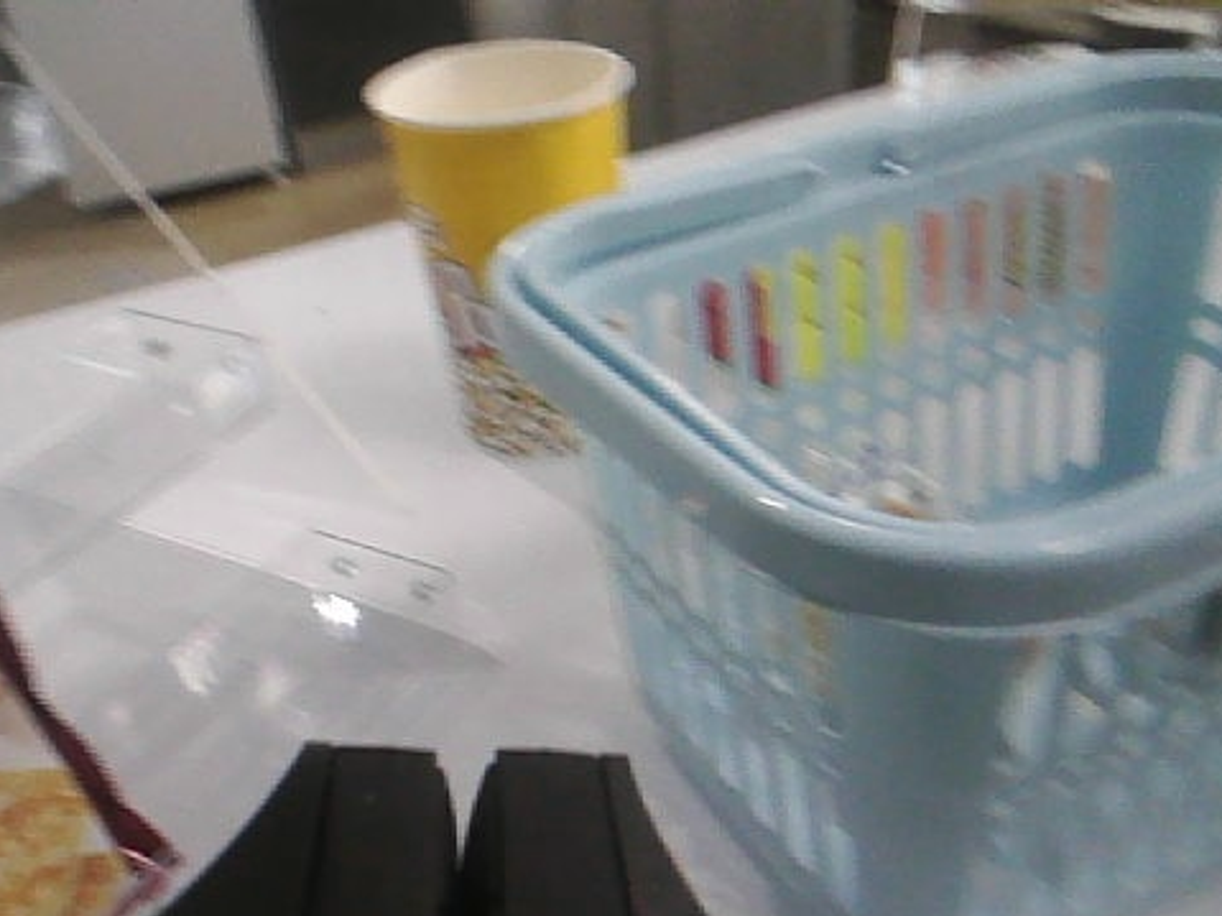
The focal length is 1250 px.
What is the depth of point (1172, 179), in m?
0.478
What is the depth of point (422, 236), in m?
0.611
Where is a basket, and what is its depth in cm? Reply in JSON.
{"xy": [919, 384], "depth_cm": 48.6}
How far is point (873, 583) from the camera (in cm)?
25.1
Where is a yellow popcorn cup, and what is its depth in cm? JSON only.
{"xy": [506, 128], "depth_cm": 54.5}
